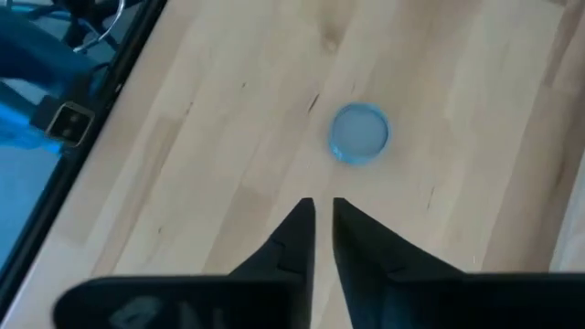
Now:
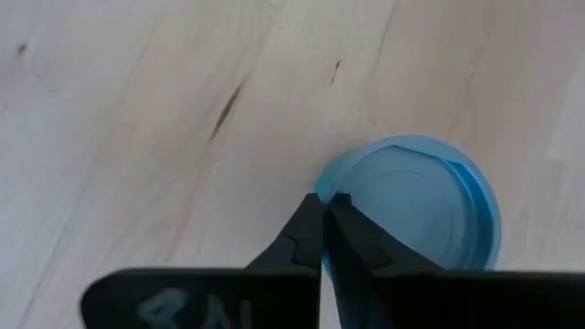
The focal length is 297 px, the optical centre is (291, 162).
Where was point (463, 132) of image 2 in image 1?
[406, 115]
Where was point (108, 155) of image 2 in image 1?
[278, 122]
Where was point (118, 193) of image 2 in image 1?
[281, 134]
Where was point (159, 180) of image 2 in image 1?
[295, 130]
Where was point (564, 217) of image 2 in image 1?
[449, 148]
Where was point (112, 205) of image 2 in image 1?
[279, 138]
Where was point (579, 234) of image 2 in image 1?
[456, 154]
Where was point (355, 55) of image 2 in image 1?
[363, 88]
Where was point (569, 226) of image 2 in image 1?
[451, 151]
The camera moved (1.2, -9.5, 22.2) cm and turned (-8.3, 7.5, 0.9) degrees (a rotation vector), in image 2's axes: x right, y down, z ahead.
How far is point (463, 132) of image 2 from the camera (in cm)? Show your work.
Match in image 1: (406, 115)
Lens distortion: small
Corrected for the turn = (406, 115) rotated by (8.3, -7.5, -0.9) degrees = (365, 71)
Disparity in x = 365 − 463 = -98 px
Pixels from centre = 365 − 291 = 74 px
Depth = (focal length × move right − pixels from centre × move ahead) / disparity = (297 × 1.2 − 74 × 22.2) / (-98) = (356.4 − 1642.8) / (-98) = -1286.4 / (-98) = 13.1 cm
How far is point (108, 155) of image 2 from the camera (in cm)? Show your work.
Match in image 1: (278, 122)
Lens distortion: small
Corrected for the turn = (278, 122) rotated by (8.3, -7.5, -0.9) degrees = (236, 77)
Disparity in x = 236 − 108 = 128 px
Pixels from centre = 236 − 291 = -55 px
Depth = (focal length × move right − pixels from centre × move ahead) / disparity = (297 × 1.2 − (-55) × 22.2) / 128 = (356.4 − (-1221)) / 128 = 1577.4 / 128 = 12.3 cm
